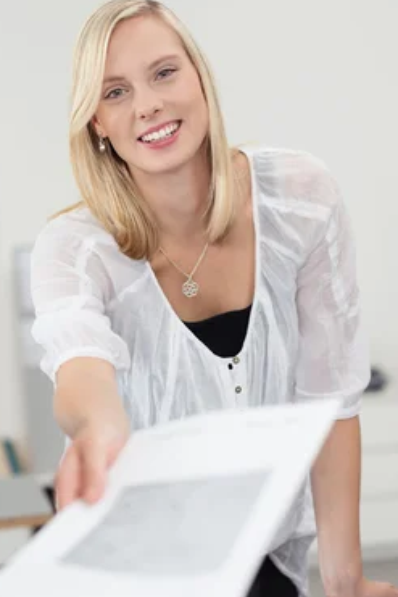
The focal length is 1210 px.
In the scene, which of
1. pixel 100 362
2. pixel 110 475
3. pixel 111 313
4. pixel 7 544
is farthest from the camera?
pixel 7 544

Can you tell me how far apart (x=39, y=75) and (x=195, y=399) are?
333 centimetres

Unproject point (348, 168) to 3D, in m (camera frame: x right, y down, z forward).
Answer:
(0.64, -0.55, 5.16)

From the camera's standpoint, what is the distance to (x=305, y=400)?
192 cm

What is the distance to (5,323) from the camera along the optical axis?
494cm

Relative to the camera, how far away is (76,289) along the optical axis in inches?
65.1

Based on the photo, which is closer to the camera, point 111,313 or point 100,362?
point 100,362

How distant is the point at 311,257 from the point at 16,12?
3361 millimetres

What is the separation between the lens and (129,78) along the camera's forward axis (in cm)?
173

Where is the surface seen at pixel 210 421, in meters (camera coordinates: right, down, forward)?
(0.01, 0.10, 0.98)

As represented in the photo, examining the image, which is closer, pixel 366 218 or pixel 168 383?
pixel 168 383

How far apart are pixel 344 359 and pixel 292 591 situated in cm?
39

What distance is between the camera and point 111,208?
1811 millimetres

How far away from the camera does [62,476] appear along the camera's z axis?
104cm

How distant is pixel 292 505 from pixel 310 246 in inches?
16.0

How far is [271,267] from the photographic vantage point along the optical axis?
72.7 inches

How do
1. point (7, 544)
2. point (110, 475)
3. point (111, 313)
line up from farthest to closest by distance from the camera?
1. point (7, 544)
2. point (111, 313)
3. point (110, 475)

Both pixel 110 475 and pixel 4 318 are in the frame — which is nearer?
pixel 110 475

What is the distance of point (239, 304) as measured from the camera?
187 cm

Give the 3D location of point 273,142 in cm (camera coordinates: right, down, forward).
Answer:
(31, -65, 509)

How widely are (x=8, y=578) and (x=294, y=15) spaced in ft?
14.8

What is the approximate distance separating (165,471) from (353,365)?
101 centimetres

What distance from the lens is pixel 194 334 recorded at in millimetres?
1823
